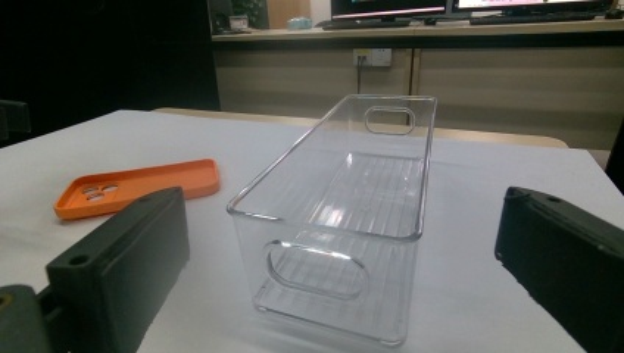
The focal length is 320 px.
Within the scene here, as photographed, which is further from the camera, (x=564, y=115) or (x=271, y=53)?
(x=271, y=53)

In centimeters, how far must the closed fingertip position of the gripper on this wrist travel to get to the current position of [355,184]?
22.1

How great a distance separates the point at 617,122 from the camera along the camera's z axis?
129.4 cm

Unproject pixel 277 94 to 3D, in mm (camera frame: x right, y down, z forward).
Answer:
(-182, -433, 1711)

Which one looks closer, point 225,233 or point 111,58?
point 225,233

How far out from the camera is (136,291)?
67 mm

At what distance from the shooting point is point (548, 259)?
0.064 m

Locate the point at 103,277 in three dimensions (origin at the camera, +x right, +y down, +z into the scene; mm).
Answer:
(-37, 18, 57)

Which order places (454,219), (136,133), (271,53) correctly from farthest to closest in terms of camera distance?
(271,53) → (136,133) → (454,219)

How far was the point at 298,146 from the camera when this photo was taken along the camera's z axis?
0.244m

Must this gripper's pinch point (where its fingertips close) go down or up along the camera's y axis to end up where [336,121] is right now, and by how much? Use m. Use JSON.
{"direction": "up", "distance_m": 0.063}

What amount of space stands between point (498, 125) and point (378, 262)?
1544mm

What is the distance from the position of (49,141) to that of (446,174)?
596mm

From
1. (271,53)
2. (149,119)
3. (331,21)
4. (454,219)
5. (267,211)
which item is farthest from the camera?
(331,21)

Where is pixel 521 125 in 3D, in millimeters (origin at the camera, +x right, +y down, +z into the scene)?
(930, -222, 1406)

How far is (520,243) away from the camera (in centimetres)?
7.2

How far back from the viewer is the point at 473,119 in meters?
1.462

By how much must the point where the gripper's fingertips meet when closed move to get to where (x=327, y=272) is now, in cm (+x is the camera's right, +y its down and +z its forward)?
(0.1, 5.0, 7.5)

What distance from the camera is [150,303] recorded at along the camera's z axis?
0.237ft

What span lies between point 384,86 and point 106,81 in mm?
1190

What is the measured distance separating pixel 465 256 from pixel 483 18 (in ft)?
5.295

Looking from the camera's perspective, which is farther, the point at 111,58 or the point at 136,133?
the point at 111,58

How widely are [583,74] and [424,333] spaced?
1555 millimetres

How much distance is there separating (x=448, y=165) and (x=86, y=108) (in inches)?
50.46

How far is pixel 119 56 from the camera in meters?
1.330

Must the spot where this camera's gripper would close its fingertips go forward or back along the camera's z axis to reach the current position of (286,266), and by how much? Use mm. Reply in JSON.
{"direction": "forward", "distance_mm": 74}

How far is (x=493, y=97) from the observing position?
139.3cm
